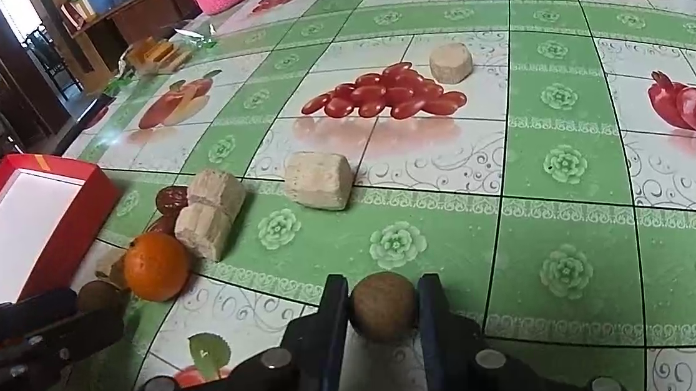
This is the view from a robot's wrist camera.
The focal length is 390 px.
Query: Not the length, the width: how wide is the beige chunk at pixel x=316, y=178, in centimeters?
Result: around 2.9 cm
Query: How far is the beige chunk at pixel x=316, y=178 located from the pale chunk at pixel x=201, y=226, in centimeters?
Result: around 5.6 cm
